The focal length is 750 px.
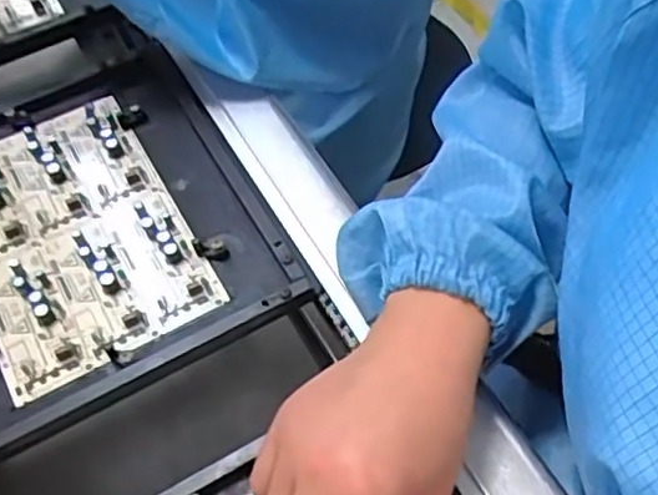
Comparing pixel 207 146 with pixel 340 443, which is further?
pixel 207 146

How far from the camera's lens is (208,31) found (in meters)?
0.548

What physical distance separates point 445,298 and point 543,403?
0.438 feet

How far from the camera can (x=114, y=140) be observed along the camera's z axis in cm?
55.5

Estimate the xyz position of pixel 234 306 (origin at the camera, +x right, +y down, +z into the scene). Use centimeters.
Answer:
(-5.7, 3.7, 46.5)

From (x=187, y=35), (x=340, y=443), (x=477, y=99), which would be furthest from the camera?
(x=187, y=35)

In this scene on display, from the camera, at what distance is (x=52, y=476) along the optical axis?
20.48 inches

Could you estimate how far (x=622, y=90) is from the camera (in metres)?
0.279

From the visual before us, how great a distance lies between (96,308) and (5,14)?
1.014 feet

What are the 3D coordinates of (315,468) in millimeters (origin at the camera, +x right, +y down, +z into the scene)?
(-5, 95, 315)

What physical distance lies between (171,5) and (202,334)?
249 millimetres

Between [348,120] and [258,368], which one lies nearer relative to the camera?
[258,368]

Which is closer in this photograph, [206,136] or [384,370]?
[384,370]

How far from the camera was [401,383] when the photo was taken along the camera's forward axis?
32.9 cm

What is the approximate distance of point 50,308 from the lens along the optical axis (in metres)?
0.477

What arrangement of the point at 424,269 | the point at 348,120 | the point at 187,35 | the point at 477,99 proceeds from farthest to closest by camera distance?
the point at 348,120 > the point at 187,35 > the point at 477,99 > the point at 424,269

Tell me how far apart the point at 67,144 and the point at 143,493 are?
0.255 metres

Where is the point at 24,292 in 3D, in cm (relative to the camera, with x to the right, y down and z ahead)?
(-18.7, 2.9, 48.6)

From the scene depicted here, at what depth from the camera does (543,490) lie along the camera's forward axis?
0.370 m

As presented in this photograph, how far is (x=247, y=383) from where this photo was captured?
0.557 meters

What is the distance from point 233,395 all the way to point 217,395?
0.012 metres

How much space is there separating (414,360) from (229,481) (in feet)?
0.444

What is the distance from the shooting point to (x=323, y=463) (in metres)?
0.314
